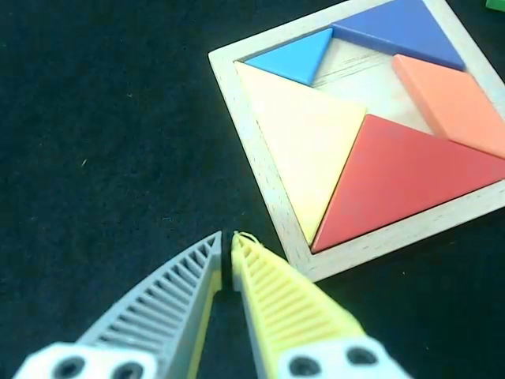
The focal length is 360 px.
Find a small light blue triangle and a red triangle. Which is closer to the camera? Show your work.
Small light blue triangle: at (295, 61), depth ≈ 18.3 cm
Red triangle: at (402, 171), depth ≈ 16.2 cm
Compare the depths: 16.2 < 18.3
Closer: red triangle
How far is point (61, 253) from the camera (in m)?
0.16
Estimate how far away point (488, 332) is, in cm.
14.1
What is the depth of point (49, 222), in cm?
16.7
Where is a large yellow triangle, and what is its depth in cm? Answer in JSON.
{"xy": [309, 126], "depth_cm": 17.2}
